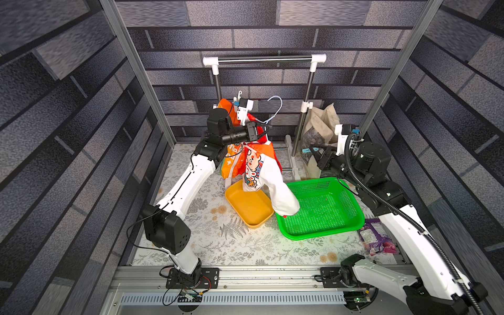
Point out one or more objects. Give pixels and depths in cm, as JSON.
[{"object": "aluminium base rail", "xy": [299, 290], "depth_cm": 74.7}, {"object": "purple plastic packet", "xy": [370, 235], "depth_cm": 81.8}]
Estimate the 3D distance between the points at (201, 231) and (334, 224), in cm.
61.9
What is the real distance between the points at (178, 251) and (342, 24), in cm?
100.7
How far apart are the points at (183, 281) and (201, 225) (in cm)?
24.0
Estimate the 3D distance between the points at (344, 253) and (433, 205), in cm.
38.3
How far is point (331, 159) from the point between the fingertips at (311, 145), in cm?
10.4
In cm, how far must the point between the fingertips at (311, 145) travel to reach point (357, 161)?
18.6
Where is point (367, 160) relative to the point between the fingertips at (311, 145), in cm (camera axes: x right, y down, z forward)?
7.8, 4.9, -18.8
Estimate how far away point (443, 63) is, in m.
0.680
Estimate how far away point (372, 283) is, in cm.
58.0
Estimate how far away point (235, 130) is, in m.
0.624
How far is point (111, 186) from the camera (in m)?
0.733
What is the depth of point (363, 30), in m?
0.795
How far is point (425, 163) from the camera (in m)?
0.752
